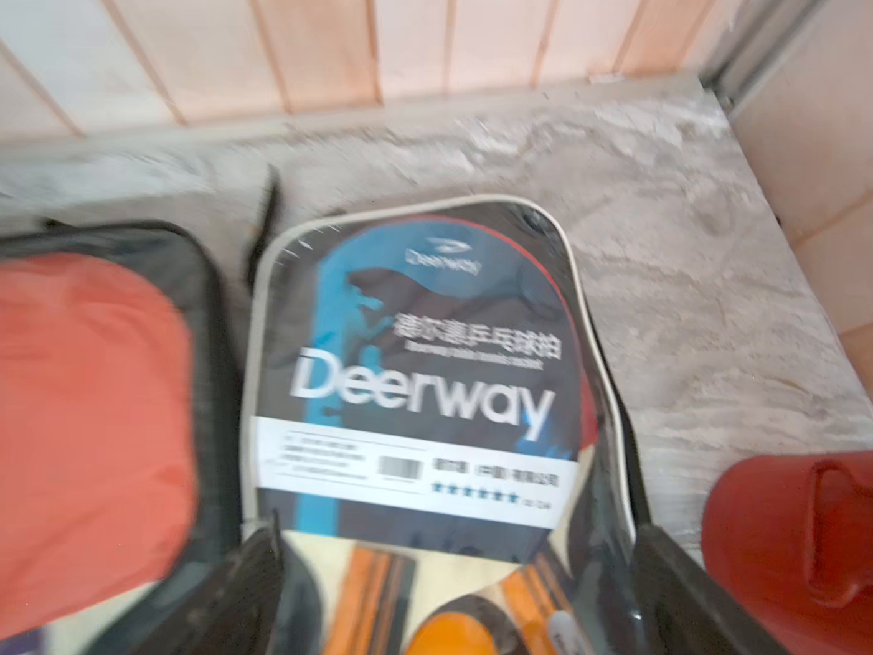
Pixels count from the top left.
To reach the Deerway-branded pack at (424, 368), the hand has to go left.
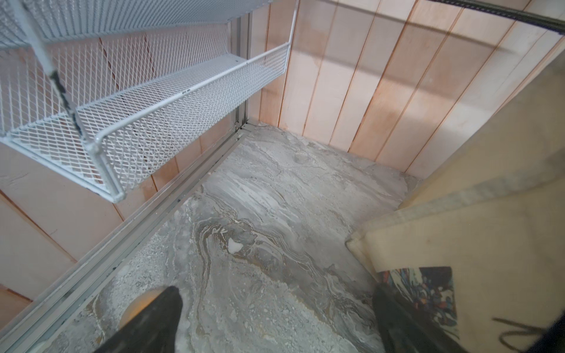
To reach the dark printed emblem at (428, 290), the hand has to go right.
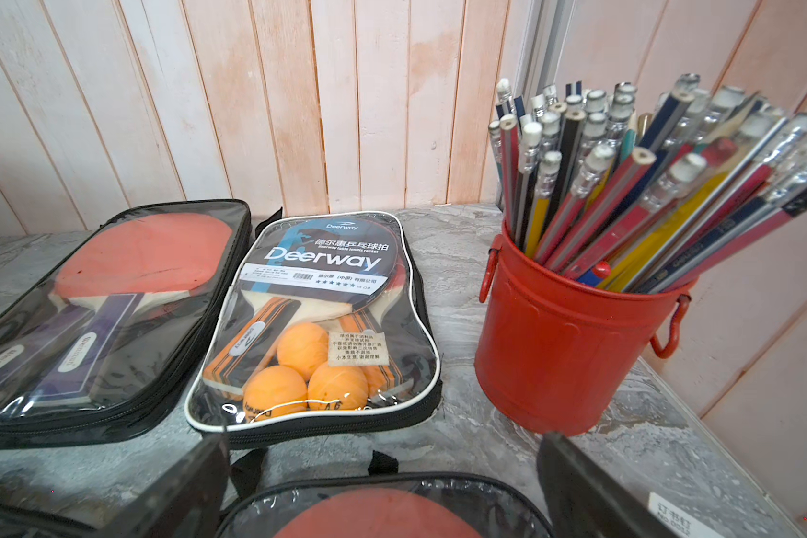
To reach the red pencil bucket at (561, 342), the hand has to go right.
